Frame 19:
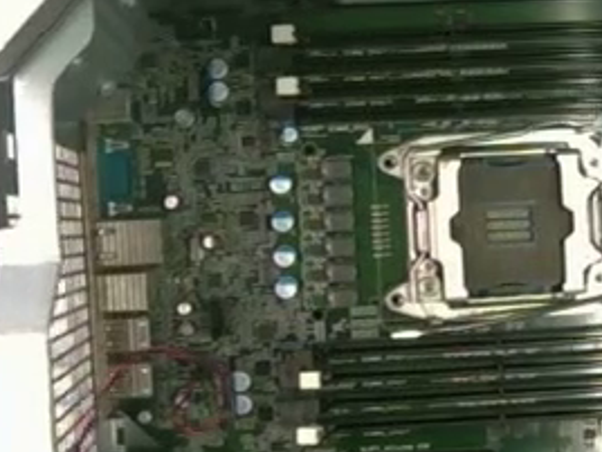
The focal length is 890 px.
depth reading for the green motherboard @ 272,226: 36cm
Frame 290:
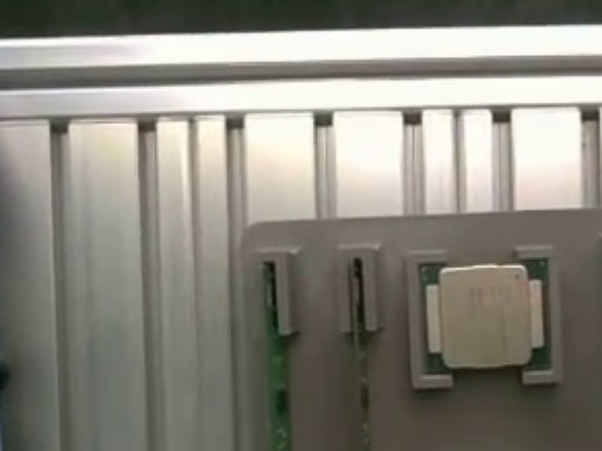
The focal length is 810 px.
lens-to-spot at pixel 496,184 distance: 36cm
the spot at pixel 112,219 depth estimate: 38cm
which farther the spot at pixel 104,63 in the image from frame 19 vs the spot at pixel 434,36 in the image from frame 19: the spot at pixel 434,36 in the image from frame 19
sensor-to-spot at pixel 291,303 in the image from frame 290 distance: 34cm
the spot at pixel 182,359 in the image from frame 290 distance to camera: 37cm
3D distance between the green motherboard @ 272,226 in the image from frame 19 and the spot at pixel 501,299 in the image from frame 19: 10cm
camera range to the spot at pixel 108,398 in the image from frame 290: 38cm
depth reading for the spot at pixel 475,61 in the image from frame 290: 37cm
